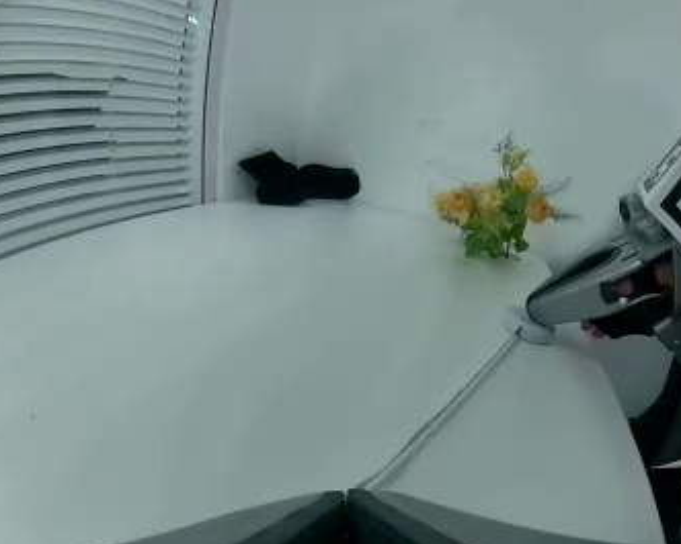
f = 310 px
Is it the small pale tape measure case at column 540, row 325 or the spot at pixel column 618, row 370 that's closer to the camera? The small pale tape measure case at column 540, row 325.
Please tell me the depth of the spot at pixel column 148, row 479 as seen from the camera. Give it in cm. 9.3 centimeters.
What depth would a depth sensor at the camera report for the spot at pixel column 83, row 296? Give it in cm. 21.1 centimeters.
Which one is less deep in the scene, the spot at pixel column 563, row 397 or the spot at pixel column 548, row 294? The spot at pixel column 563, row 397.
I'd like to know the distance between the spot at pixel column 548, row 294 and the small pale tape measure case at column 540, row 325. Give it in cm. 3.0 centimeters.
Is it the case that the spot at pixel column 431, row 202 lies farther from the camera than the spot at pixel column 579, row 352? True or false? True.
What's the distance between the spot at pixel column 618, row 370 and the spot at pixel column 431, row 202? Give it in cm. 56.1 centimeters.
